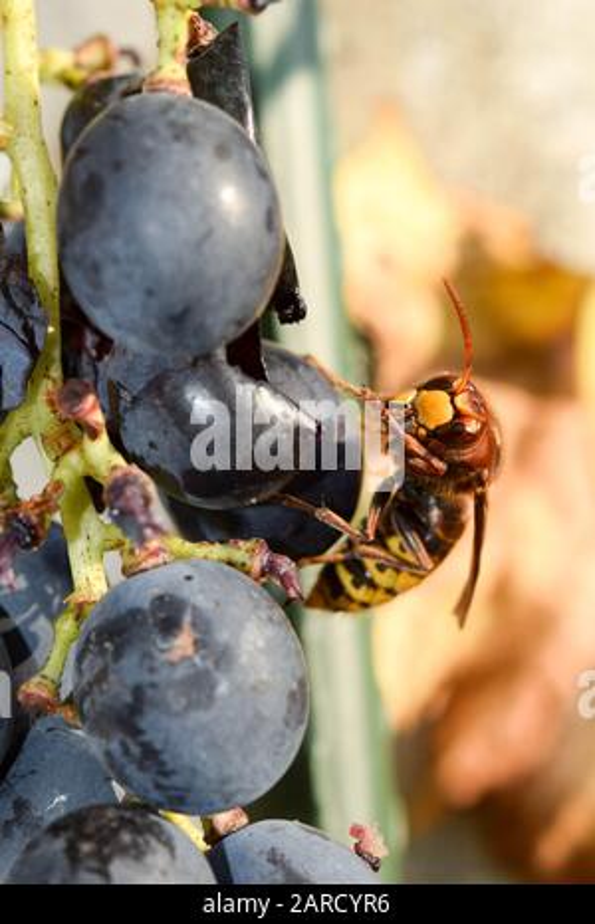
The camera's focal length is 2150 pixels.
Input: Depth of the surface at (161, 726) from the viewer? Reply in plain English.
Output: Looks like 15.5 centimeters.
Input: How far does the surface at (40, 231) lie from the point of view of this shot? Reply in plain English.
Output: 16.6 centimeters or so.
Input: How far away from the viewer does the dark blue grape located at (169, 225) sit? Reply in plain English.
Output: 15.2 centimeters or so.
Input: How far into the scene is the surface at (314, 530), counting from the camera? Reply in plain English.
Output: Roughly 19.1 centimeters.
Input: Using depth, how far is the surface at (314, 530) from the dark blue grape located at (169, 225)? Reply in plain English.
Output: Roughly 4.6 centimeters.
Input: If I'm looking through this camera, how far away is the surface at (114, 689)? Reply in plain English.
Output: About 15.6 centimeters from the camera.
